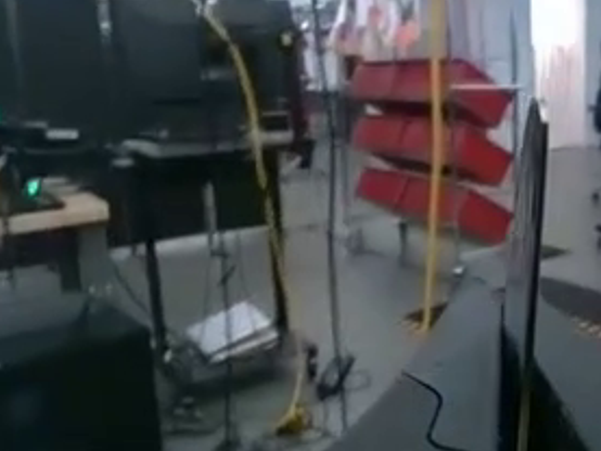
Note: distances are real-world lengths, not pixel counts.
Distance of the point at 244,334 relative to the point at 183,174? Answer: 0.68 m
distance the point at 139,237 and the point at 482,248 Answer: 1.84 m
Depth estimate for the point at 244,334, please. Answer: 2.82 m
how much farther is the point at 489,168 compared to the point at 183,174 Answer: 1.02 m
is the camera less than 5 m away from the point at 495,18 Answer: yes
Estimate how far from the lens the point at 482,248 is. Answer: 3.68 m
What's the distance to the point at 100,250 from the camera position? Answer: 2.41 m
